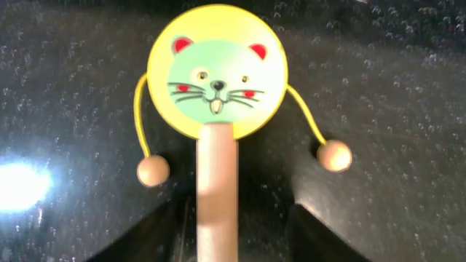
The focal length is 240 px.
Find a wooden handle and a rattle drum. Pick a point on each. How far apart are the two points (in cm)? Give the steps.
Wooden handle: pixel (217, 190), depth ≈ 7.5 cm
Rattle drum: pixel (217, 69), depth ≈ 7.2 cm
Gap across the image ≈ 3.7 cm
Depth gap = 7.5 - 7.2 = 0.3 cm
Total distance = sqrt(gap across the image^2 + depth gap^2) = sqrt(3.7^2 + 0.3^2) = 3.7 cm
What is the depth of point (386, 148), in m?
0.095
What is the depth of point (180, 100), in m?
0.074
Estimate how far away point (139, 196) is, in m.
0.094
